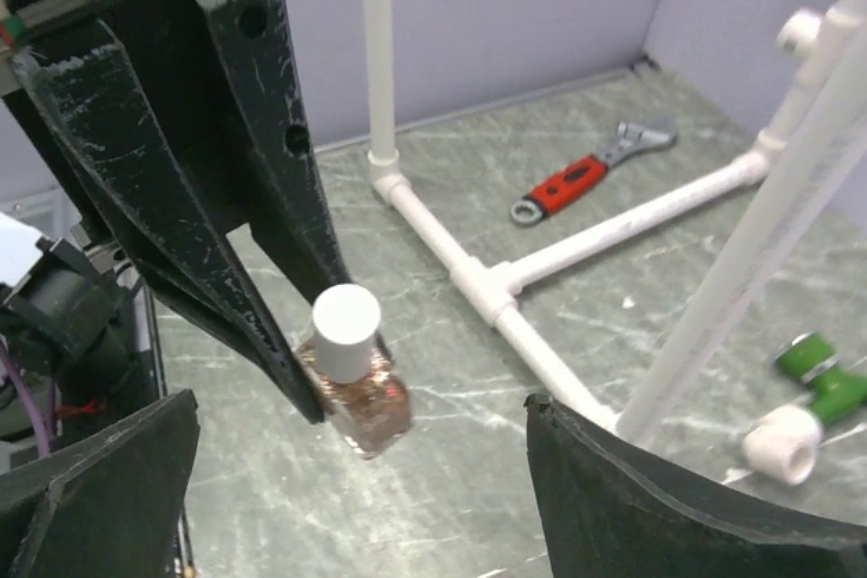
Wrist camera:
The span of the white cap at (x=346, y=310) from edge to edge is 1.7 cm.
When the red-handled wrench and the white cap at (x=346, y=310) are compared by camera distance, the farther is the red-handled wrench.
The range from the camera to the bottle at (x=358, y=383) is 18.3 cm.
